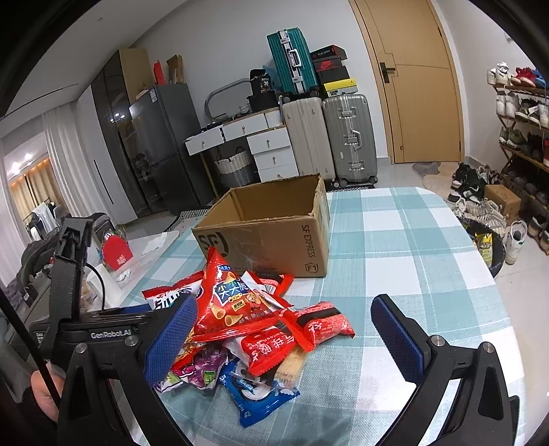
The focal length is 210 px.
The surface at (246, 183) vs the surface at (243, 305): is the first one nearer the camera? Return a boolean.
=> False
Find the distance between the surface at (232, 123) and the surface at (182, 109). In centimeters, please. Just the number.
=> 81
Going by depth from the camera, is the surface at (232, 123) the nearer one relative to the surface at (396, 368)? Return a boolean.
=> False
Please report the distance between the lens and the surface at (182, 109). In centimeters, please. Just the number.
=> 181
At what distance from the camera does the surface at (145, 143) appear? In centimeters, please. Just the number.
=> 183
